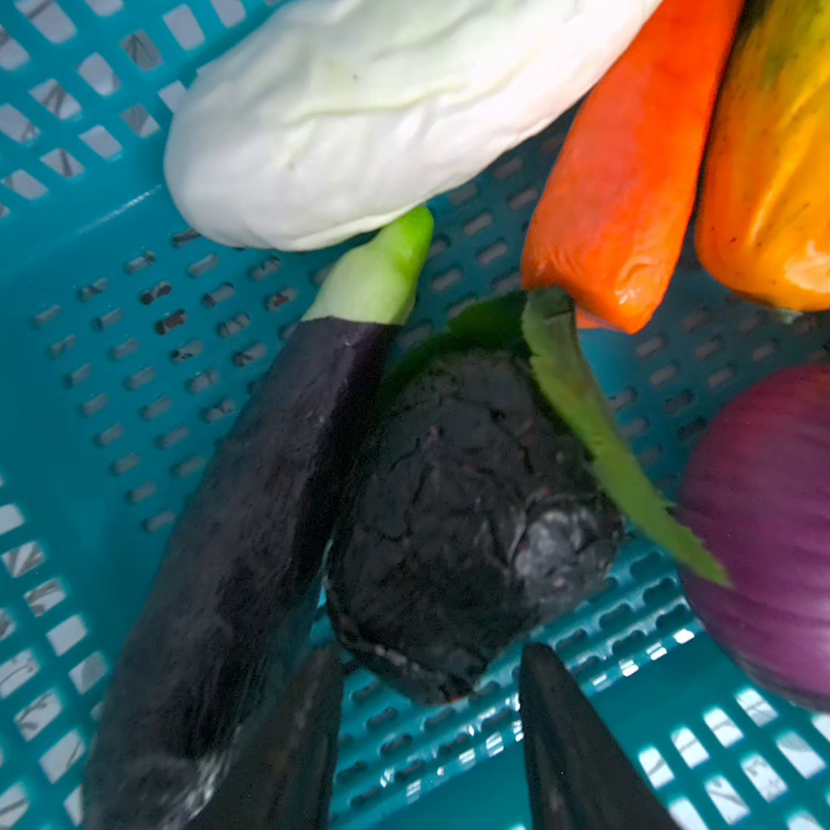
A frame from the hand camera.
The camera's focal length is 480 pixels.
Query: The dark rough-skinned vegetable — how much sideways and how much up or down to line up?
[A] right 0 in / down 1 in
[B] right 0 in / up 1 in
Result: B
Query: whats the distance to the eggplant from the gripper fingers
[A] 1 in
[B] 2 in
Result: B
